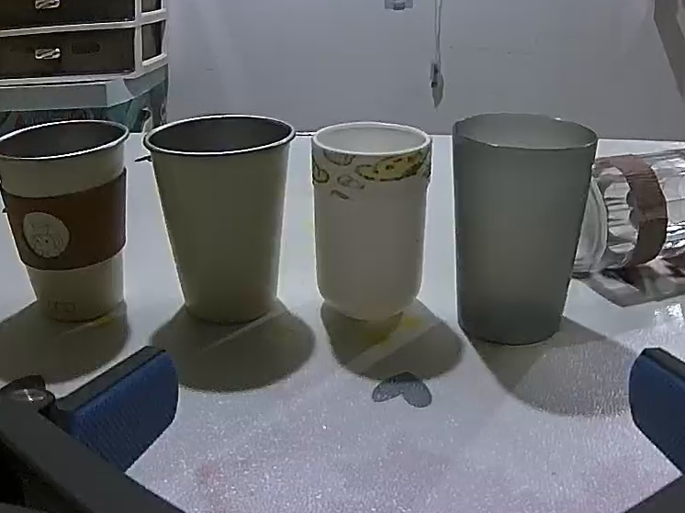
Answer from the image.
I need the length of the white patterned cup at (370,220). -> 11.1 centimetres
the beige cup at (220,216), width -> 6.3 centimetres
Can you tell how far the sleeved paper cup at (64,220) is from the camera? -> 32.7 centimetres
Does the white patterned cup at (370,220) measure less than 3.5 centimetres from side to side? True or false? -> false
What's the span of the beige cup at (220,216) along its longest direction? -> 11.9 centimetres
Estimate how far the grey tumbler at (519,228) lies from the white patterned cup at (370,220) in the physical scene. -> 7.4 centimetres
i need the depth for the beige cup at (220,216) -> 33.8 centimetres
